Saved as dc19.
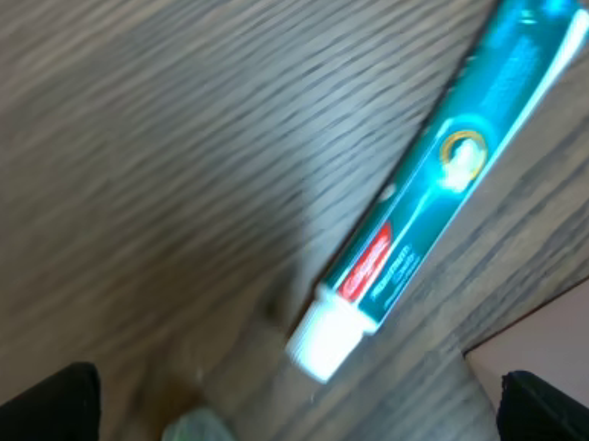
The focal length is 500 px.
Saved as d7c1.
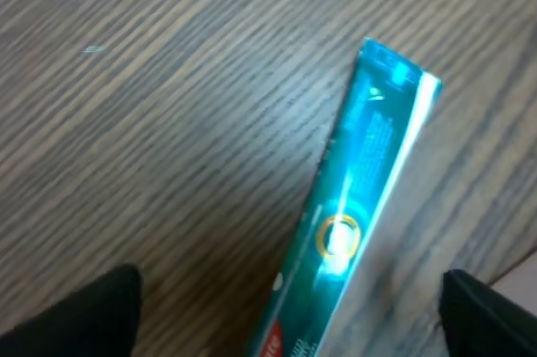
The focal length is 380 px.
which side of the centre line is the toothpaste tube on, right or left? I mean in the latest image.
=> right
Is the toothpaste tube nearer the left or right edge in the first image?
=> right
